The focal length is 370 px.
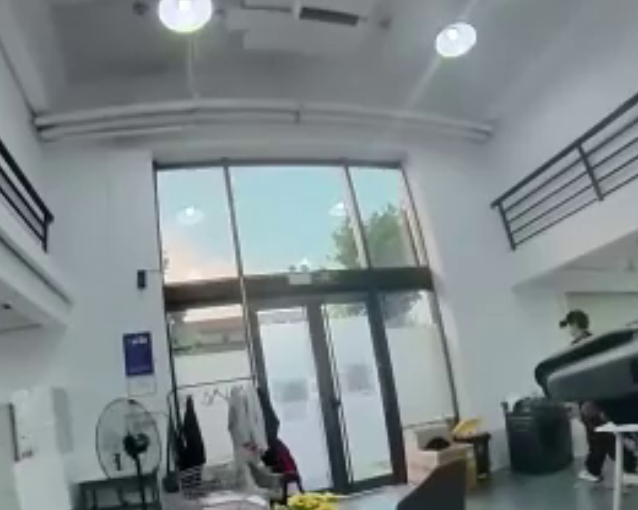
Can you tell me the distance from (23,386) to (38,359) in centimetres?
32.3

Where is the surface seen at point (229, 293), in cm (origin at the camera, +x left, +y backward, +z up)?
(102.3, -419.2, -41.1)

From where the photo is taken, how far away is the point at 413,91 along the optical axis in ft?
18.141

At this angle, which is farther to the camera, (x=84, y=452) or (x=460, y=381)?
(x=460, y=381)

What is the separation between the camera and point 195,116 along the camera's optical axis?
178.18 inches

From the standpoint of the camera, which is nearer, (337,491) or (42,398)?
(42,398)

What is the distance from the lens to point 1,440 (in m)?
2.334

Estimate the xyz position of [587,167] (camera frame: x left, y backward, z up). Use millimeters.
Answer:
(-3236, -4275, 1225)

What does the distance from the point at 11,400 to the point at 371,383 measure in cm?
396.8

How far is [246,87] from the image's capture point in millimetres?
4911

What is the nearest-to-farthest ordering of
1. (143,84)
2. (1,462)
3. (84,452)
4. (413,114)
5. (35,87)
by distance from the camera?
(1,462) → (84,452) → (35,87) → (143,84) → (413,114)

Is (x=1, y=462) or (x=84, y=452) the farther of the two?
(x=84, y=452)

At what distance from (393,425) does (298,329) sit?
1667mm

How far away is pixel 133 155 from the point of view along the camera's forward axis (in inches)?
174.83

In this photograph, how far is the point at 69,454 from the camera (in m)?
2.678

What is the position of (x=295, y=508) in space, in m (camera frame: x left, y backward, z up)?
(0.052, -0.877, -0.708)

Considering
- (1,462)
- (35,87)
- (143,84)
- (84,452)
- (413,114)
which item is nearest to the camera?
(1,462)

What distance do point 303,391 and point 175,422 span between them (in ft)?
4.903

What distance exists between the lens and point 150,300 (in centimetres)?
370.8

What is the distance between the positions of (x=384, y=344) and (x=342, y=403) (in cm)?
93.7

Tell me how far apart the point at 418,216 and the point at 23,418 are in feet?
17.886

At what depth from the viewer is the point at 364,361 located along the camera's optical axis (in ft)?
14.426

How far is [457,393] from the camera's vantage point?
452.6 centimetres
